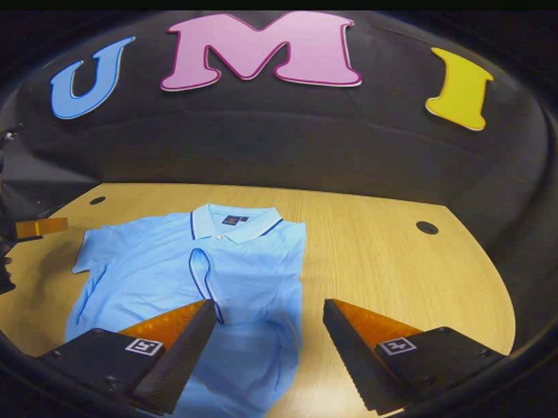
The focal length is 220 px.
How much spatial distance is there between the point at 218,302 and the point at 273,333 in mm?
87

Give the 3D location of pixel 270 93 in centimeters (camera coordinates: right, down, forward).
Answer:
(-1.3, -25.3, 35.9)

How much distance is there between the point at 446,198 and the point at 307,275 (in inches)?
20.24

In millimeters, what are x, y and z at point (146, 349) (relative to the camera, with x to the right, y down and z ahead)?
(-54, 65, 58)

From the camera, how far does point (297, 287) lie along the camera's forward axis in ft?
0.935

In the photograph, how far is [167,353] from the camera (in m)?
0.063

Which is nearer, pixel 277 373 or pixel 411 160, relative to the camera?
pixel 277 373

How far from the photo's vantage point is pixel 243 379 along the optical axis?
167 millimetres

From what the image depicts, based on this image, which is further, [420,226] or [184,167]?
[184,167]

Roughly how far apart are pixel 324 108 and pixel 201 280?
0.407 meters

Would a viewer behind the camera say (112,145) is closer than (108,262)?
No

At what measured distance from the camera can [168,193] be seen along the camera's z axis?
0.523 m

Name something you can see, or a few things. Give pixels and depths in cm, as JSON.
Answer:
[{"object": "light-blue shirt", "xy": [248, 268], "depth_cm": 31.1}]

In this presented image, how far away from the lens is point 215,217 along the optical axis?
0.425m

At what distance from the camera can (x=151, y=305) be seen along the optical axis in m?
0.243

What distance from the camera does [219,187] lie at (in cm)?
55.3

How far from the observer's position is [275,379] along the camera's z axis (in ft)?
0.552

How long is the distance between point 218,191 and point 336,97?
0.376 meters
